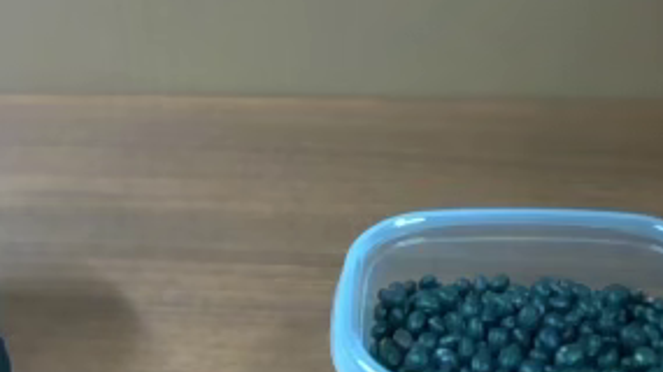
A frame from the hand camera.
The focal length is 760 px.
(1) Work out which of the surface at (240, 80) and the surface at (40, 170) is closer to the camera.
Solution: the surface at (40, 170)
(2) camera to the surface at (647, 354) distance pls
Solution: 29.0 cm
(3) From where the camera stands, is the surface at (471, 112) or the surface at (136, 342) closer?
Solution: the surface at (136, 342)
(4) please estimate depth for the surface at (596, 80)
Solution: 61.2 cm
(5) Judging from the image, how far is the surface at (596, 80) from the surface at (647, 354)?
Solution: 37.1 cm
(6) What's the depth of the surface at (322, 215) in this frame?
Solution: 48.3 cm
